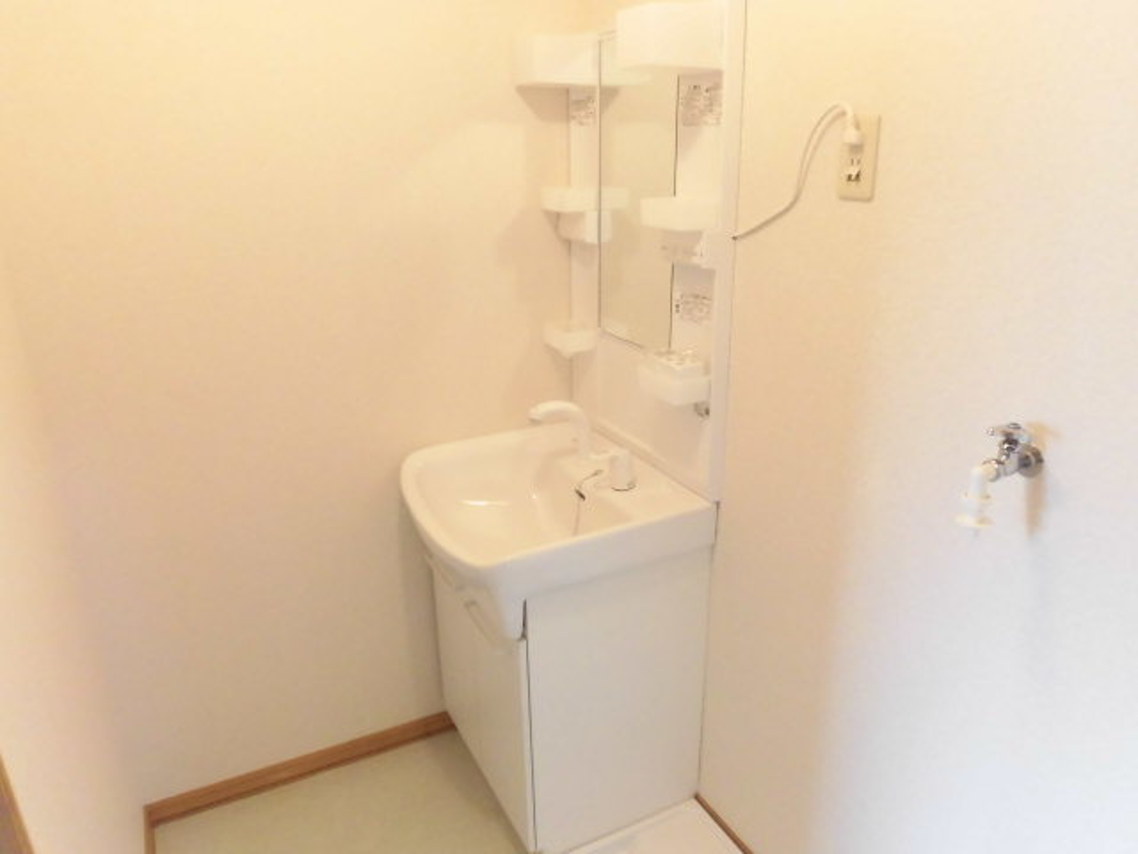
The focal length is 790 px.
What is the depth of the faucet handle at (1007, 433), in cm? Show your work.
Edge pixels: (988, 429), (1032, 438)
True size: about 5.6 cm
Apparent size = sqrt((1032 - 988)^2 + (438 - 429)^2) = 45 px
Distance = focal length * true size / apparent size = 790 * 5.6 / 45 = 98.3 cm
